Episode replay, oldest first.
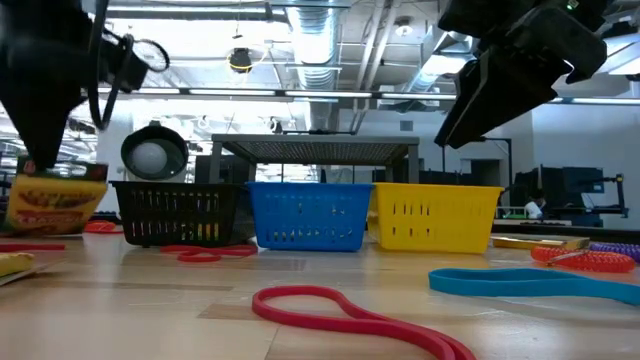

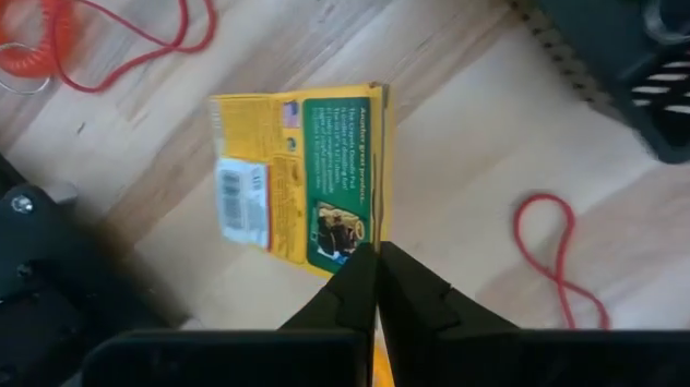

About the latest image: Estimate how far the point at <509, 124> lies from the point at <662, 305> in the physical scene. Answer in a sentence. It comes to 11.7 cm.
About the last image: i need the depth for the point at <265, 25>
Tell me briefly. Close to 16.7 cm.
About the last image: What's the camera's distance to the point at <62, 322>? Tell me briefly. Around 17.3 cm.
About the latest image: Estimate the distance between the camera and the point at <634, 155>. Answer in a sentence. That's 15.6 cm.
